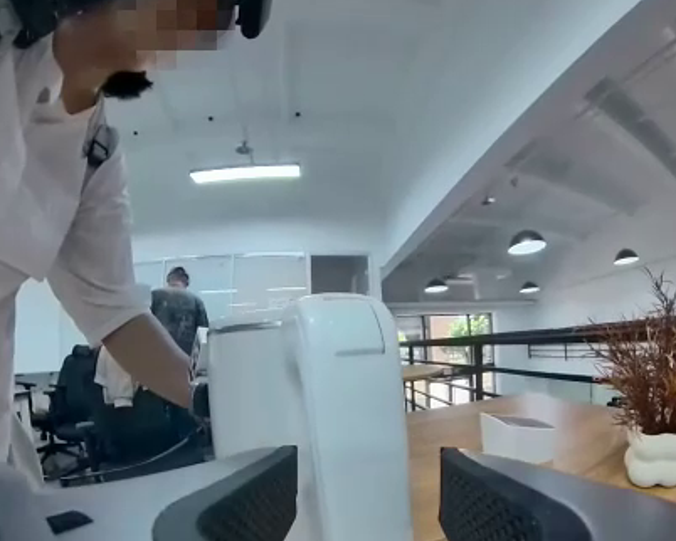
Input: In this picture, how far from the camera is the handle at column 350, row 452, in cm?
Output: 6.7 cm
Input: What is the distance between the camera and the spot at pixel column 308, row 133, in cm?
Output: 336.0 cm
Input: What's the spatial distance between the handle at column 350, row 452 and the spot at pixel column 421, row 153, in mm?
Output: 2993 mm
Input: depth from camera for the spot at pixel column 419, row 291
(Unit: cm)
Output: 579.2 cm
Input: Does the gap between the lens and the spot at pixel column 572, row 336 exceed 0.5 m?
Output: yes
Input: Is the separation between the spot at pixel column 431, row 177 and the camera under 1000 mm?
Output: no
